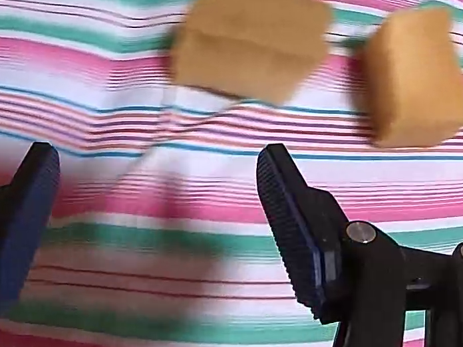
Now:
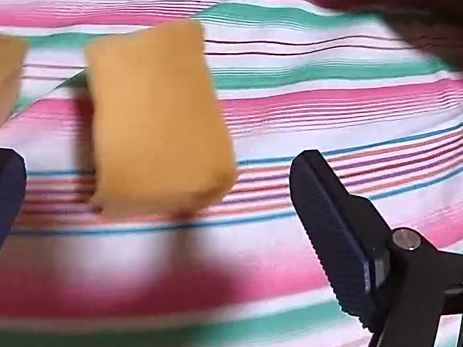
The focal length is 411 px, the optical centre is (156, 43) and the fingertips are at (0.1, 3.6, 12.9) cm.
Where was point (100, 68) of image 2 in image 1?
[392, 35]
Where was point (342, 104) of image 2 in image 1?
out of view
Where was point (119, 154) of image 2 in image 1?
[410, 97]
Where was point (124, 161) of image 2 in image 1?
[414, 102]
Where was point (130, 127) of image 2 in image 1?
[415, 79]
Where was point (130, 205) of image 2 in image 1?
[414, 131]
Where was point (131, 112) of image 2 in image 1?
[415, 69]
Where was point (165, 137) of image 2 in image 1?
[436, 86]
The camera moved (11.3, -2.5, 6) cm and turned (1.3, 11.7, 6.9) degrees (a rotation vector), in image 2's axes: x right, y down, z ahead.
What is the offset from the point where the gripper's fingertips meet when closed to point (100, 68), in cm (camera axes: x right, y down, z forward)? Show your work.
Match in image 1: (392, 35)
Lens distortion: too large to triangulate
Depth: about 17.0 cm
Right of the camera = (x - centre x) * depth / focal length = (100 - 156) * 17.0 / 411 = -2.3 cm
Down from the camera = (y - centre y) * depth / focal length = (68 - 43) * 17.0 / 411 = 1.0 cm
Offset = (right, down, depth) - fingertips = (-2.3, 1.0, 17.0) - (0.1, 3.6, 12.9) = (-2.4, -2.6, 4.1) cm
Would the fingertips close on that exact spot? no
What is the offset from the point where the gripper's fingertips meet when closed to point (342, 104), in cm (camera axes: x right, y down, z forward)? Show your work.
Match in image 1: out of view, so can't triangulate
Depth: about 21.9 cm
Right of the camera: about 10.8 cm
Down from the camera: about 3.5 cm
Offset = (right, down, depth) - fingertips = (10.8, 3.5, 21.9) - (0.1, 3.6, 12.9) = (10.7, -0.1, 9.0) cm
Would the fingertips close on that exact spot? no
